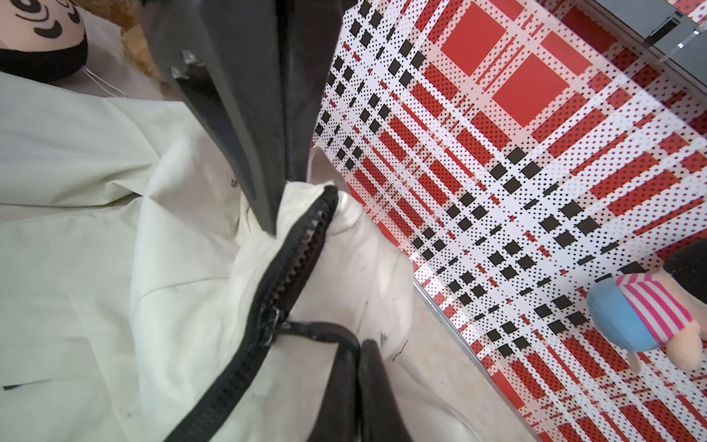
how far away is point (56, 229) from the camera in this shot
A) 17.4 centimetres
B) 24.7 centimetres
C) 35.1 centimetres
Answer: B)
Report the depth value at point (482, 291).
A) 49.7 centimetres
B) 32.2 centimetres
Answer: A)
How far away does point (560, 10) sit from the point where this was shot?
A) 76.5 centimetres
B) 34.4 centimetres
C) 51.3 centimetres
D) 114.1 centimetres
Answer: B)
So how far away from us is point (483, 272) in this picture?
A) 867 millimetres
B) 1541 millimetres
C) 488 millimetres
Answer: C)
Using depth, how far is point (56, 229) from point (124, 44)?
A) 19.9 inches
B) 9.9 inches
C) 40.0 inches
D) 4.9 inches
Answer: B)
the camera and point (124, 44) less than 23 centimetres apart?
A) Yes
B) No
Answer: B)
